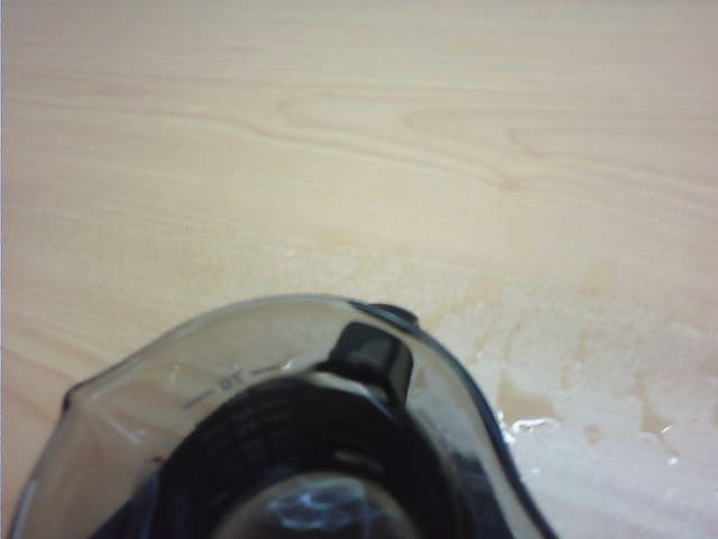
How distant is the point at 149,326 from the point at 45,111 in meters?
0.184

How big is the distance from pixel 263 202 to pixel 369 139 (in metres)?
0.058

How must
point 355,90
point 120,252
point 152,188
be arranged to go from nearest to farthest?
point 120,252
point 152,188
point 355,90

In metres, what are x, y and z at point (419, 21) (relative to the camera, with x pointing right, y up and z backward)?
(0.032, 0.149, -0.310)

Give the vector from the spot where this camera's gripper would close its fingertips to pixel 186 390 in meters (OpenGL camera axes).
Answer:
(-0.027, 0.012, -0.008)

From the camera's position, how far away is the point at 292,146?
0.759 ft

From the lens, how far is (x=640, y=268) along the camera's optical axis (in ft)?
0.535

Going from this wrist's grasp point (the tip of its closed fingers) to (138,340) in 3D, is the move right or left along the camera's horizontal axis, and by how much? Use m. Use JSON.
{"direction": "left", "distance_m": 0.063}

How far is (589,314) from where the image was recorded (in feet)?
0.502

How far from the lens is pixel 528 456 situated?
0.127 metres

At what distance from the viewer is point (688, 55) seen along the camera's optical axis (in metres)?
0.251

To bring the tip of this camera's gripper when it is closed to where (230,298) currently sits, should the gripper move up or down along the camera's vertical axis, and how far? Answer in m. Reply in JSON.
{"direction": "up", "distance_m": 0.027}

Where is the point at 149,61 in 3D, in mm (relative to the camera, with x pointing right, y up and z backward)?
(-131, 125, -311)

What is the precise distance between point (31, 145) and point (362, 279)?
0.642 ft

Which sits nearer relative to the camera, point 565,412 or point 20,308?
point 565,412

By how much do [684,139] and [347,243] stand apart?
0.143m

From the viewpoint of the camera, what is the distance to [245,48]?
1.013 feet

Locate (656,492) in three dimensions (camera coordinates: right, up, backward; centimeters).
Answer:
(6.7, -5.2, -11.8)

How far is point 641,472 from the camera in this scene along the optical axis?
121 mm

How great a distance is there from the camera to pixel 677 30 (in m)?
0.270

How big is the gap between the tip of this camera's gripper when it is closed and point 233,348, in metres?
0.031

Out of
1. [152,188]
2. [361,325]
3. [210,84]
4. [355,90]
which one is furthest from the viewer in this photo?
[210,84]

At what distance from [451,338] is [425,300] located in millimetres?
16

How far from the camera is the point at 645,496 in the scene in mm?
118

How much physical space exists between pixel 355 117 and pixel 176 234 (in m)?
0.100

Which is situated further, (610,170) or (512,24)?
(512,24)

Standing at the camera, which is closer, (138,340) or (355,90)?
(138,340)
